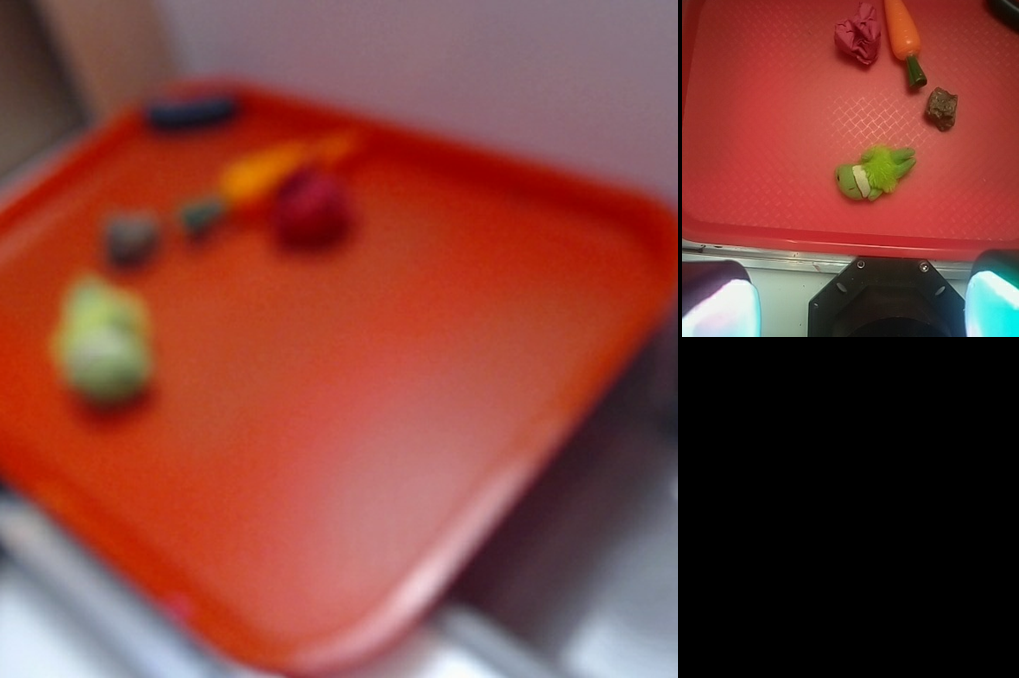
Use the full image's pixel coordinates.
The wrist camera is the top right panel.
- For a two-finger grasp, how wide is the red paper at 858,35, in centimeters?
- 4.4cm
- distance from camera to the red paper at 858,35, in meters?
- 0.273m
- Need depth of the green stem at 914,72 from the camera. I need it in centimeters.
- 27.8cm
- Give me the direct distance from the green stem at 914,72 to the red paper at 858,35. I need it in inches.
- 2.6in
